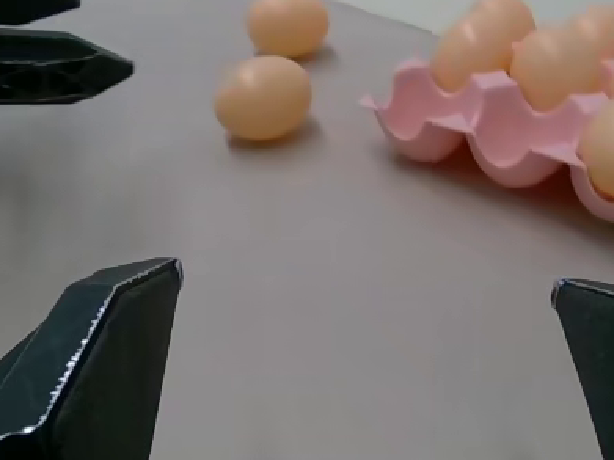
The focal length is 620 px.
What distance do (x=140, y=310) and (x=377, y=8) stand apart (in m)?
0.405

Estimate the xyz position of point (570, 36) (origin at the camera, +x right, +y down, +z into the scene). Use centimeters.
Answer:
(12.1, -8.8, 28.2)

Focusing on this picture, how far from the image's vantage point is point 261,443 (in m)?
0.175

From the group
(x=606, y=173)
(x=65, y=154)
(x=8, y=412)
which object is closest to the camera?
(x=8, y=412)

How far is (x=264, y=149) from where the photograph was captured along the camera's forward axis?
303 millimetres

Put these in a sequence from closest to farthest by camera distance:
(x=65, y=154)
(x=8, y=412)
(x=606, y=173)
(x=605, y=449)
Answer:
(x=8, y=412) → (x=605, y=449) → (x=606, y=173) → (x=65, y=154)

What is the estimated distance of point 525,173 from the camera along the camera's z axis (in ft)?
0.833

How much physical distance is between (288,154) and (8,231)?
4.98 inches

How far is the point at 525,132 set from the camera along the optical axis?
10.92 inches

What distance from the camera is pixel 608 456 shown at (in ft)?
0.281

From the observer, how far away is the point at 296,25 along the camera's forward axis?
1.203 ft

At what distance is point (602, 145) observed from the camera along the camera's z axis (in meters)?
0.234

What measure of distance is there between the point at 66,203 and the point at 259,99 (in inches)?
3.84

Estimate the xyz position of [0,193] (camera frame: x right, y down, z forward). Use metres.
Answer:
(-0.132, -0.015, 0.271)

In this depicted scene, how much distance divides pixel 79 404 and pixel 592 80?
274 mm

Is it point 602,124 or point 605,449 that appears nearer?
point 605,449

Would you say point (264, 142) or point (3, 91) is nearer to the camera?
point (3, 91)

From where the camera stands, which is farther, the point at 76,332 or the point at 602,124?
the point at 602,124

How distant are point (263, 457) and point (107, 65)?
0.180m

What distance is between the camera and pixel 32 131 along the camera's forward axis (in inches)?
12.28

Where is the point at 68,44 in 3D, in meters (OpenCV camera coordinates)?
(-0.097, -0.075, 0.256)

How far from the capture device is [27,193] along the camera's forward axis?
271 mm

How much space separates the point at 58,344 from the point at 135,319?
0.044 feet
